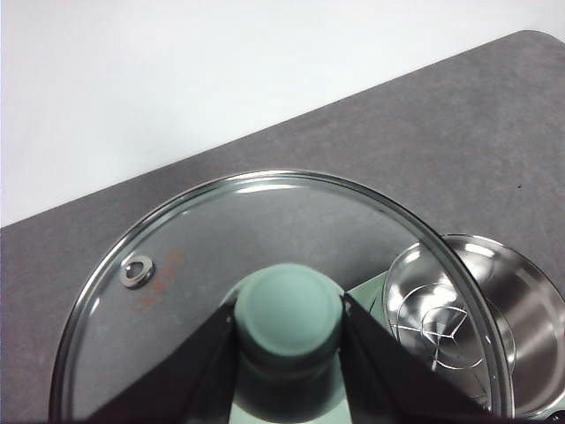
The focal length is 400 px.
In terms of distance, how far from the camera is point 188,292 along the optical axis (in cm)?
15.8

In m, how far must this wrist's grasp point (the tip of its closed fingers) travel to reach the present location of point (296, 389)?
0.02

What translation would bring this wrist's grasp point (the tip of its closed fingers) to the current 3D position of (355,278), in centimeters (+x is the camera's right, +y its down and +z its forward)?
(7.4, 4.6, 33.4)

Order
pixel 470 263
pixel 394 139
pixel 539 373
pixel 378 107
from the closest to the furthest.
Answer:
pixel 539 373 → pixel 470 263 → pixel 394 139 → pixel 378 107

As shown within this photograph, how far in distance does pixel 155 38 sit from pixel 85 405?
418mm

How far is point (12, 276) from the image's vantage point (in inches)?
19.51

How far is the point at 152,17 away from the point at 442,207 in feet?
1.43

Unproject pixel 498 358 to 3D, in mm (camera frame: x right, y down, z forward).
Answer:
(74, 51, 142)

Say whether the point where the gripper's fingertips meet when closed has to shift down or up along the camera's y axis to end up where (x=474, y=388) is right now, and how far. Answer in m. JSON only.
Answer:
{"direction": "down", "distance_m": 0.120}

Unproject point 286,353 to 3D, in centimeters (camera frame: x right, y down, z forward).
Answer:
(-0.1, 3.5, 10.0)

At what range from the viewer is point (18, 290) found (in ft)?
1.59

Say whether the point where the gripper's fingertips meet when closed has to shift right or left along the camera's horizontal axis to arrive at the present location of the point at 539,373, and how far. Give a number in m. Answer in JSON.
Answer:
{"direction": "right", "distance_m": 0.203}

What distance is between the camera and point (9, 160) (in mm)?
472

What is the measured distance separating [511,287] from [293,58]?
407 mm

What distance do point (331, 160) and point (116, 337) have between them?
495 millimetres

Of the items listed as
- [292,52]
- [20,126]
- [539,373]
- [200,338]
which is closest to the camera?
[200,338]

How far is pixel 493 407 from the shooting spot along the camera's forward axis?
0.14 meters

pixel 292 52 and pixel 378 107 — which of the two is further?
pixel 378 107

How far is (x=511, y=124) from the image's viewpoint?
0.66 metres

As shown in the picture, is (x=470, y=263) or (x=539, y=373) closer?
(x=539, y=373)

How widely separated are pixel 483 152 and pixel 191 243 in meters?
0.58

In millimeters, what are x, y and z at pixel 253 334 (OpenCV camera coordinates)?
(-9, 31, 103)

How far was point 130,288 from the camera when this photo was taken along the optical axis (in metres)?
0.15

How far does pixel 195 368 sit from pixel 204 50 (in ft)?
1.58

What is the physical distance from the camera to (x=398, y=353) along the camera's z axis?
85mm

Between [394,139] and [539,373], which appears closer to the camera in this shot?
[539,373]

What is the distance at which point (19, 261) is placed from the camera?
1.663ft
